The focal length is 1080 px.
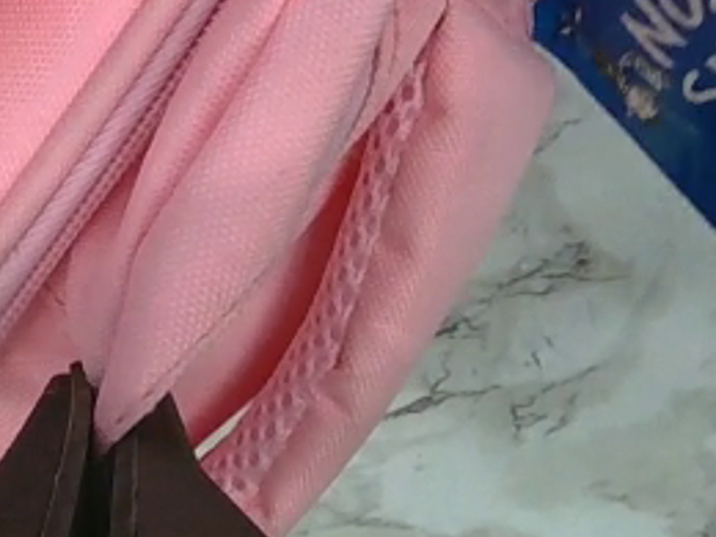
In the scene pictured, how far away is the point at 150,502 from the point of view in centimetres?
9.4

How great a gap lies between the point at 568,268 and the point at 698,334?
4.4 centimetres

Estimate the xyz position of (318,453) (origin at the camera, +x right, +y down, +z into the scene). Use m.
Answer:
(-0.006, 0.028, 0.166)

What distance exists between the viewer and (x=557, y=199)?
0.310 meters

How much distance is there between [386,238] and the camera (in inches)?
6.22

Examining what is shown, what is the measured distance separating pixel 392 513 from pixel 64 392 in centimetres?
21.3

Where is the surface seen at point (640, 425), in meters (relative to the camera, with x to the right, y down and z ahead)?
(0.081, 0.046, 0.335)

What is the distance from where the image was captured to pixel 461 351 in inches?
12.51

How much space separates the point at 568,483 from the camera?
1.103ft

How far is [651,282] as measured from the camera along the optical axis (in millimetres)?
322

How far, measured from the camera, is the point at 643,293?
0.323 meters

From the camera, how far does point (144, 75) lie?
13.3cm

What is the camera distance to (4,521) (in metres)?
0.088

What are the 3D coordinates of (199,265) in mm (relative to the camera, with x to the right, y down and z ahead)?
(-18, 0, 124)
